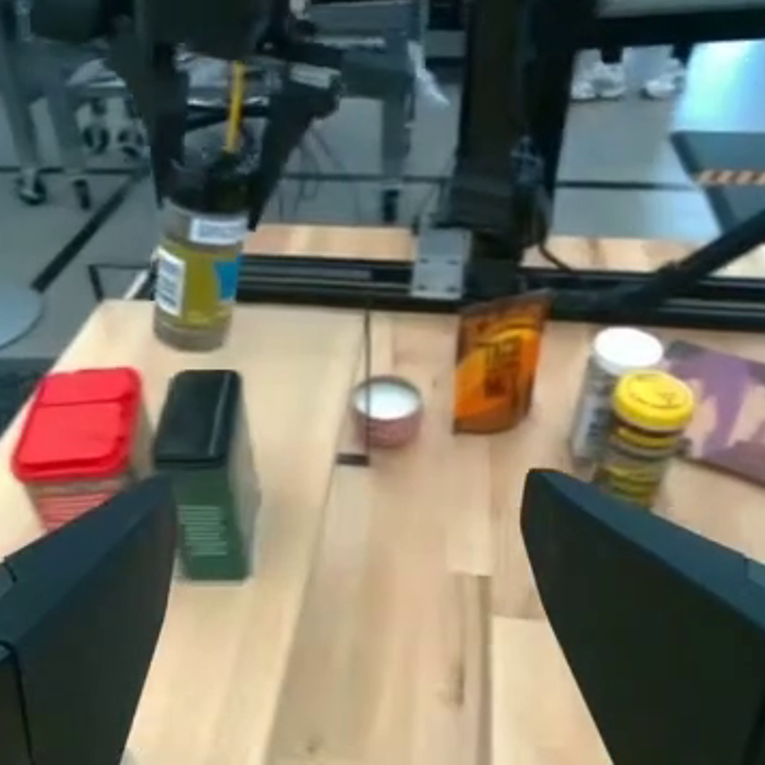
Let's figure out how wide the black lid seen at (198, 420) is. 3.1 cm
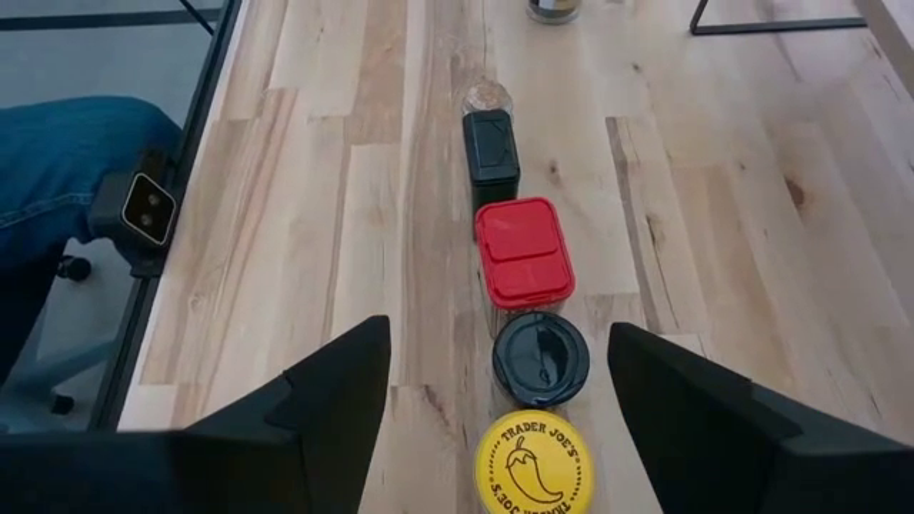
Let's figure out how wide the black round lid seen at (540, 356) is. 4.3 cm
